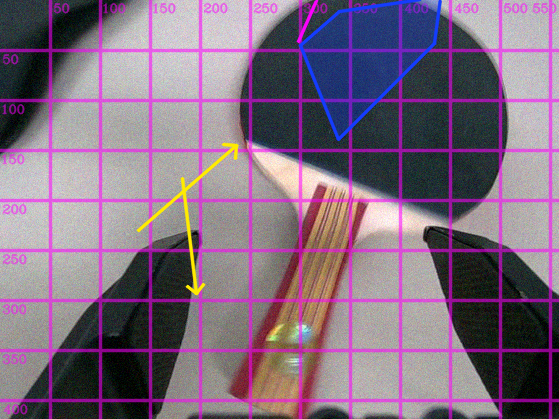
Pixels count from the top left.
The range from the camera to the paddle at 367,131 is 0.198 m.
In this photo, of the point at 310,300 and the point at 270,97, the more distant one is the point at 270,97.
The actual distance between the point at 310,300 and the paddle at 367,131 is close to 0.105 m.
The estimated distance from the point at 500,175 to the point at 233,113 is 0.157 m.
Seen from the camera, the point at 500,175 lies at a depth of 0.196 m.
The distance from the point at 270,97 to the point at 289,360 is 0.138 m.
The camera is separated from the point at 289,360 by 0.138 m.
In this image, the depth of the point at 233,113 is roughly 0.197 m.
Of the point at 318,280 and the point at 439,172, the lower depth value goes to the point at 318,280.
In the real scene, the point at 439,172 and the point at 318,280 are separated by 0.099 m, point to point.
